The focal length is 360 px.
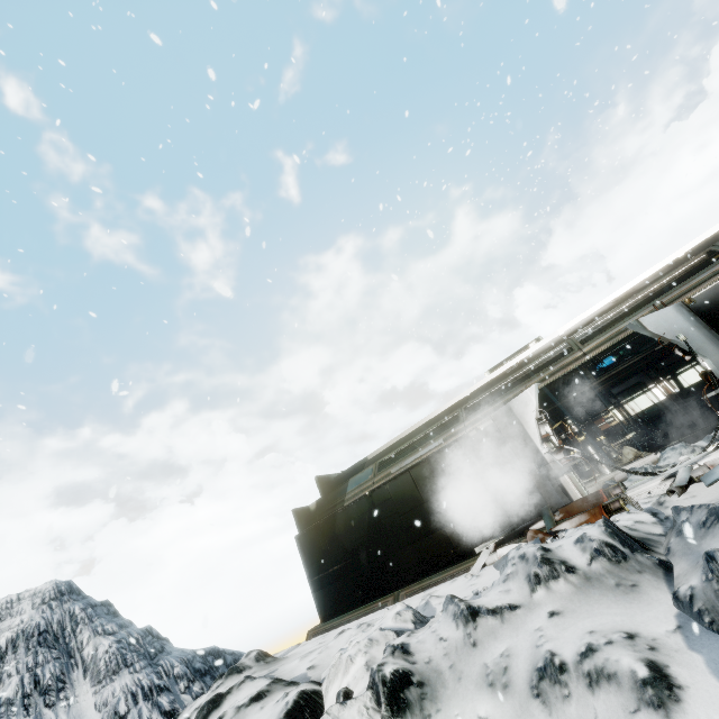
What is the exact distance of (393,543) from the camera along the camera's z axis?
10.5 m

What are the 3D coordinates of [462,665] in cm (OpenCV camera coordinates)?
(128, 382, 448)

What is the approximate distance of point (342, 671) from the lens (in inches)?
216

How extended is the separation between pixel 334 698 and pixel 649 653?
14.0 feet

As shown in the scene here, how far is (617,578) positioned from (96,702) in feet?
39.5

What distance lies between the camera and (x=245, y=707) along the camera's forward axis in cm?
601

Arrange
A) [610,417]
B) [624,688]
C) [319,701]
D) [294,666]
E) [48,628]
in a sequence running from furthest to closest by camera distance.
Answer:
[610,417]
[48,628]
[294,666]
[319,701]
[624,688]

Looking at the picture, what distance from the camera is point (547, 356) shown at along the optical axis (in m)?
10.5

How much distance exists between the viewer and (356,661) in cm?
547

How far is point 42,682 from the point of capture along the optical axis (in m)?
8.96

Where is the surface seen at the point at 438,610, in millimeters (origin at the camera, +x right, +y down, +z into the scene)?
(1549, 4911, 7031)

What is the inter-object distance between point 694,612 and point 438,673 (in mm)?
2909

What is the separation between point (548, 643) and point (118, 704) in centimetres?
1060

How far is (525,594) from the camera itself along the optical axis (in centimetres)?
487

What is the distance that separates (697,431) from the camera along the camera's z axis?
12227 millimetres

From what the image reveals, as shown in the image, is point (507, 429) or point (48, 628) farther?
point (48, 628)

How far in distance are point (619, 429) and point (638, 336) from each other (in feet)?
13.1

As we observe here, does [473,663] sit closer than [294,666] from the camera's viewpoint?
Yes

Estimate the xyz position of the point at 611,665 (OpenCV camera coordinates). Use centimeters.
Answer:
(233, 283, 332)

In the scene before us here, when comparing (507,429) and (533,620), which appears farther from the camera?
(507,429)

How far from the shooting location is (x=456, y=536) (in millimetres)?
9516

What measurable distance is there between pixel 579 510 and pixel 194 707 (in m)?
9.81

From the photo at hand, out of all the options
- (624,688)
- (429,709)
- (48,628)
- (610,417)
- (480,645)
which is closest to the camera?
(624,688)
